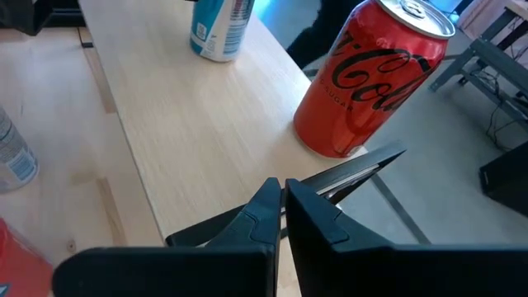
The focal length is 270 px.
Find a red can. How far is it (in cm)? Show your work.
Position in the image: (372, 78)
Edge pixels: (328, 53), (408, 97)
Size in the image = √((408 − 328)² + (97 − 53)²) = 91 px
Physical size ≈ 6.2 cm
Distance = focal length × physical size / size in the image = 270 × 6.2 / 91 = 18.4 cm
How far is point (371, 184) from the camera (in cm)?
157.4
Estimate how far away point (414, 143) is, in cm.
191.8
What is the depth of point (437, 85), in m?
2.431
